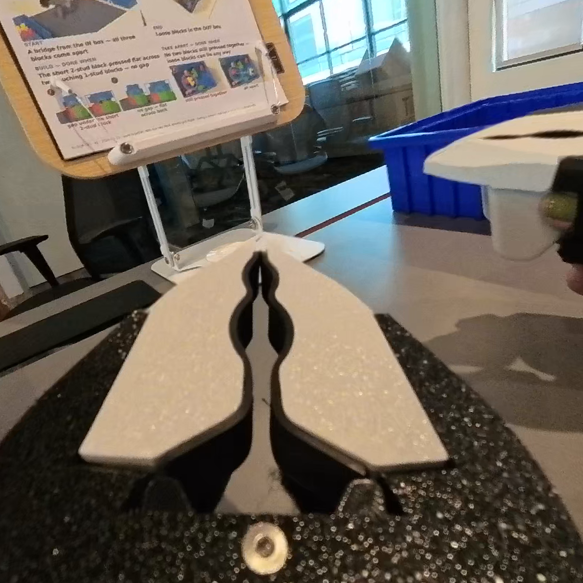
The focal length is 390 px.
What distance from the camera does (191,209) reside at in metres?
3.269

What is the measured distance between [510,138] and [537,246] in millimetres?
54

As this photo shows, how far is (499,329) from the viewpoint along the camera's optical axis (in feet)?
0.892

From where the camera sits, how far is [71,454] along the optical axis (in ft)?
0.205

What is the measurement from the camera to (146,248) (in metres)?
1.453

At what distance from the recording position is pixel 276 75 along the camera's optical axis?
48.6 cm

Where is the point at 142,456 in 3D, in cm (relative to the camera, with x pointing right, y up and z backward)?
(-2.5, -2.7, -6.3)

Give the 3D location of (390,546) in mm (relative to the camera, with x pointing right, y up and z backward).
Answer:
(12, -33, -52)

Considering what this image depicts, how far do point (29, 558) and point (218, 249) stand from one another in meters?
0.484

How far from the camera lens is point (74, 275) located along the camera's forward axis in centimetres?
341.2

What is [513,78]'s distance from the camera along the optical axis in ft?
12.216

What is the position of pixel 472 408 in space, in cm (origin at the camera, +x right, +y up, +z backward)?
(3.3, -2.2, -7.7)

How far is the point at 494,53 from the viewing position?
3.767 meters

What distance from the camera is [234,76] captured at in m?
0.455

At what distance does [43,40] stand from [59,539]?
0.458 m
